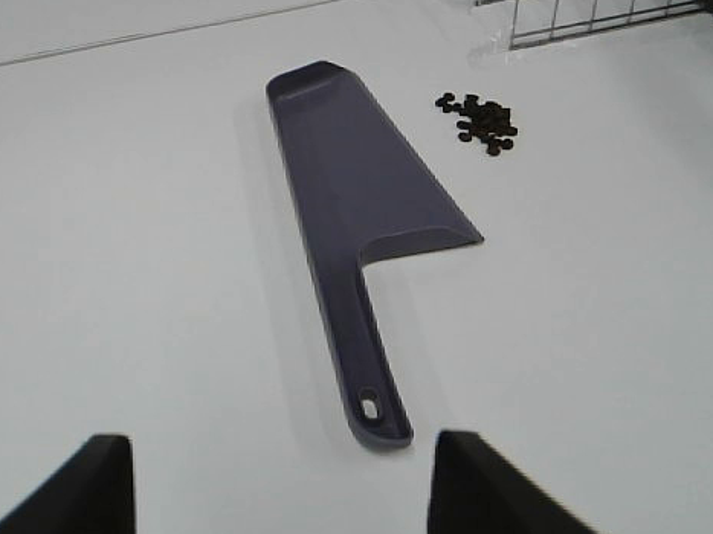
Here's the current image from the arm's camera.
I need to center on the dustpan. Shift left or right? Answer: Right
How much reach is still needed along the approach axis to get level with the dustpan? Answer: Approximately 16 inches
